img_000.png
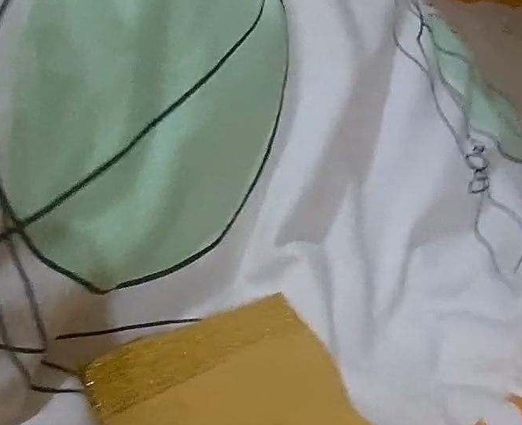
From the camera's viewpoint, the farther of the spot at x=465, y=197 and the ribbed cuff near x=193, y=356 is the spot at x=465, y=197.
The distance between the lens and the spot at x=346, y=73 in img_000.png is 0.239 meters.
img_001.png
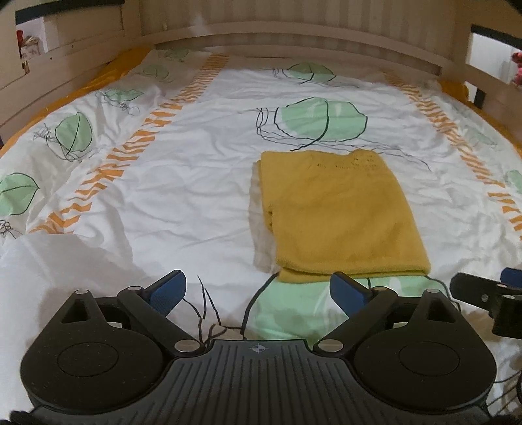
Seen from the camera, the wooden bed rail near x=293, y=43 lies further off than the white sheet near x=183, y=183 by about 0.678 meters.
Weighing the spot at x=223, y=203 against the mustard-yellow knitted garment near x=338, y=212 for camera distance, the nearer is the mustard-yellow knitted garment near x=338, y=212.
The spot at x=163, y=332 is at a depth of 0.066 meters.
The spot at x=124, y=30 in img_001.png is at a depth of 0.856 meters.
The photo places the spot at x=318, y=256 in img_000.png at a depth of 0.220 meters.
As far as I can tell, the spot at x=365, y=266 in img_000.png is 0.234 meters from the camera.
